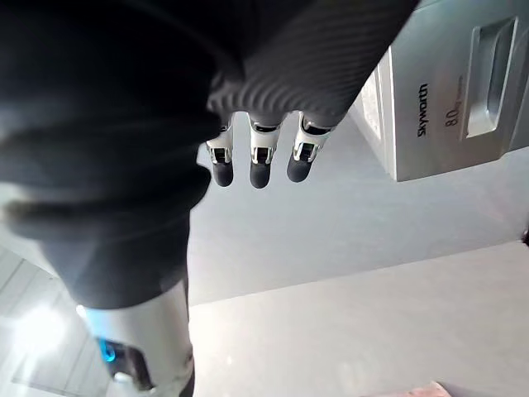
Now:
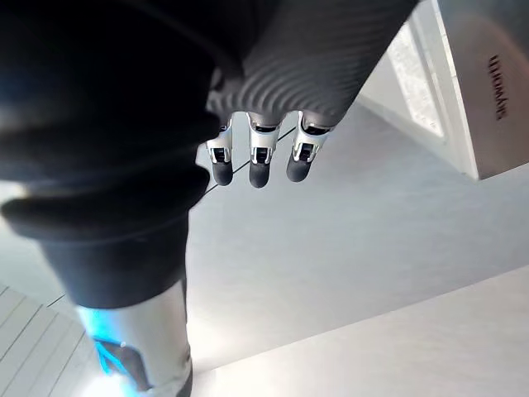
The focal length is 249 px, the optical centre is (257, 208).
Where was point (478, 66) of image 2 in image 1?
[412, 90]
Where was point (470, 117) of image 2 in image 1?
[398, 130]
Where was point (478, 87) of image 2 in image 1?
[409, 106]
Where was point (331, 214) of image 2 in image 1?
[284, 190]
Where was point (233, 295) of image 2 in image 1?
hidden
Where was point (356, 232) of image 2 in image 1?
[302, 210]
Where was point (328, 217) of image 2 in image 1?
[280, 193]
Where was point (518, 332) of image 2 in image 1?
[413, 307]
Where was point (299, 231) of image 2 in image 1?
[252, 201]
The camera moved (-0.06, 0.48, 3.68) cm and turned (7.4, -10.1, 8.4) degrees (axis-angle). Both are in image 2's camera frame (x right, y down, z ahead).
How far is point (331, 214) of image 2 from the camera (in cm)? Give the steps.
Same point in image 1: (284, 190)
Lens distortion: small
Corrected for the turn = (284, 190) rotated by (-7.4, 10.1, -8.4) degrees = (329, 215)
Disparity in x = 329 - 331 = -2 px, too small to triangulate
Depth ≈ 98.7 cm
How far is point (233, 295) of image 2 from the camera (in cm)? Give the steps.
Same point in image 1: hidden, so can't triangulate
Depth ≈ 133.9 cm
